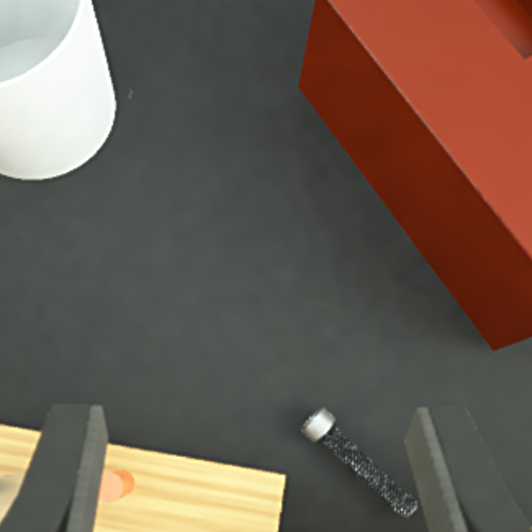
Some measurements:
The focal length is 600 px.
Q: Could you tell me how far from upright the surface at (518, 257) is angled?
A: 1°
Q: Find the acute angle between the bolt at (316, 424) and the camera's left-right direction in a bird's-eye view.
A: 42°
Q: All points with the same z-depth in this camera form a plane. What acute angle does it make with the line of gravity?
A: 72°
